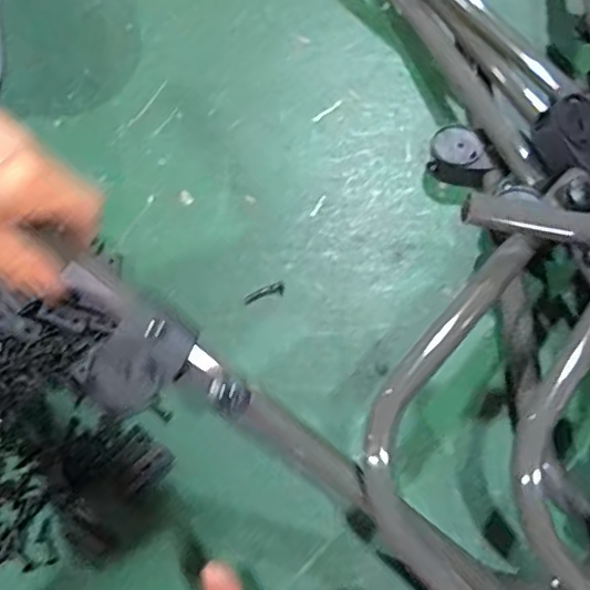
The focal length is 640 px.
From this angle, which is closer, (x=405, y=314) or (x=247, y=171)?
(x=405, y=314)

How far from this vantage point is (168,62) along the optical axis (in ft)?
1.872

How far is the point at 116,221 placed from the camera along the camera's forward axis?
491 mm

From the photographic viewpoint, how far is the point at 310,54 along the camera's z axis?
581 mm

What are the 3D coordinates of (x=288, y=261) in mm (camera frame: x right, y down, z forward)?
(-6, -25, 483)

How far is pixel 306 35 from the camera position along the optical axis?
1.935 feet

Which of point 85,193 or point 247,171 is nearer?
point 85,193

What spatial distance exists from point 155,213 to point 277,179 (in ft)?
0.334

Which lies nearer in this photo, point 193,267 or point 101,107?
point 193,267

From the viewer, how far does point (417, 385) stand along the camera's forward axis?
35.9 centimetres

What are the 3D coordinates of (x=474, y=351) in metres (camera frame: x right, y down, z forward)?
(0.124, 0.039, 0.452)

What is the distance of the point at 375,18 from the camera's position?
1.982 ft

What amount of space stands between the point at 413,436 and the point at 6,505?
0.262 meters

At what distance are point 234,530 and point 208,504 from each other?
0.023m

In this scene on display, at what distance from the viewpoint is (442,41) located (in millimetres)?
583

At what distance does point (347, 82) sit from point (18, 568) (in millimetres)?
452

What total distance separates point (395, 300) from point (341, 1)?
12.56 inches

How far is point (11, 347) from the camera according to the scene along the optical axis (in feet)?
1.407

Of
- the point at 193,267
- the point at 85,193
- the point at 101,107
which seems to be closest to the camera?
the point at 85,193

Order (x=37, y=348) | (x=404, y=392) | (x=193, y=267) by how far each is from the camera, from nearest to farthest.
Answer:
(x=404, y=392), (x=37, y=348), (x=193, y=267)

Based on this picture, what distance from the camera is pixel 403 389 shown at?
357 millimetres

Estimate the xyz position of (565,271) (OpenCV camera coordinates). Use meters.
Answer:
(0.198, -0.018, 0.483)

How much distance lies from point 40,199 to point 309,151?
27.7cm
